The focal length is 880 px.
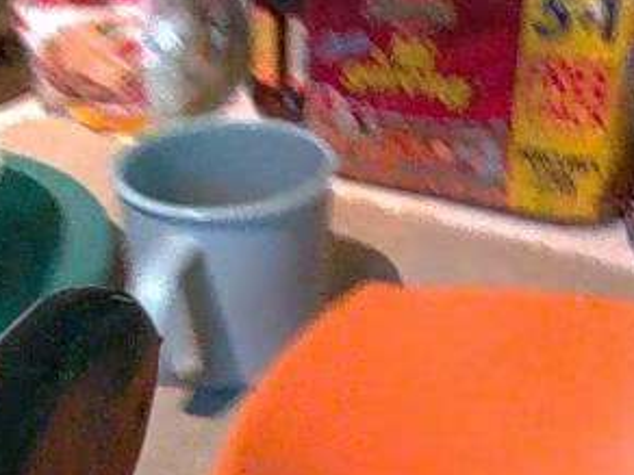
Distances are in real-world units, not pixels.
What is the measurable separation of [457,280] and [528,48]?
0.112 m

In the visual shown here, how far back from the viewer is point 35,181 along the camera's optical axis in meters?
0.420

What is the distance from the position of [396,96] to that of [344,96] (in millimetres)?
31

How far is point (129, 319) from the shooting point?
94mm

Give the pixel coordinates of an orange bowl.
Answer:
(411, 471)

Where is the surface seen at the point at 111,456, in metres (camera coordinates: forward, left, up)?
(0.087, 0.020, -0.022)

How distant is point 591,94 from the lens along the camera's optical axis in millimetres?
397

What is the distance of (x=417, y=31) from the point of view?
1.398 feet

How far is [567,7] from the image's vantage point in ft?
1.272

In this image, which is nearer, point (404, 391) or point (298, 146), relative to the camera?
point (404, 391)

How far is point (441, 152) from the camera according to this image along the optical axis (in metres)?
0.445

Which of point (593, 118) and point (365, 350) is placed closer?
point (365, 350)

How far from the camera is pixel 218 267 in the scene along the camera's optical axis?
29.0 centimetres

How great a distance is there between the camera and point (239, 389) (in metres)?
0.320

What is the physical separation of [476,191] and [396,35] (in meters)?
0.088

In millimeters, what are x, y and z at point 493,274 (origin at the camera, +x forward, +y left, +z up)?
(399, -81, -17)

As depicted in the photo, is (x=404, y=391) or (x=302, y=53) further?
(x=302, y=53)

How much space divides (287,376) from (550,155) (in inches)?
9.07
